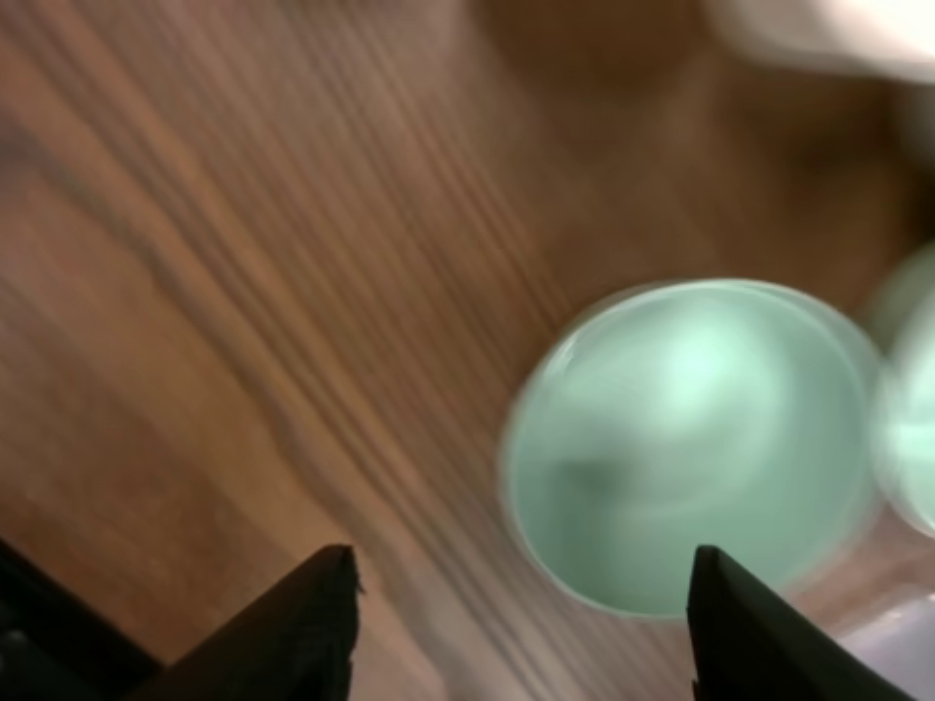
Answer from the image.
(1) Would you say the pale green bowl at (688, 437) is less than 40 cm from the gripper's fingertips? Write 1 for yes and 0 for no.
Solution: 1
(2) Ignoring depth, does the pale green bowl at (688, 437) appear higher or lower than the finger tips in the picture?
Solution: higher
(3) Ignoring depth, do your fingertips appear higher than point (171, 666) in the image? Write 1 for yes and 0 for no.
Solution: 1
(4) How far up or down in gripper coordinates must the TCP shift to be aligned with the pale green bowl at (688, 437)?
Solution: 6.7 cm down
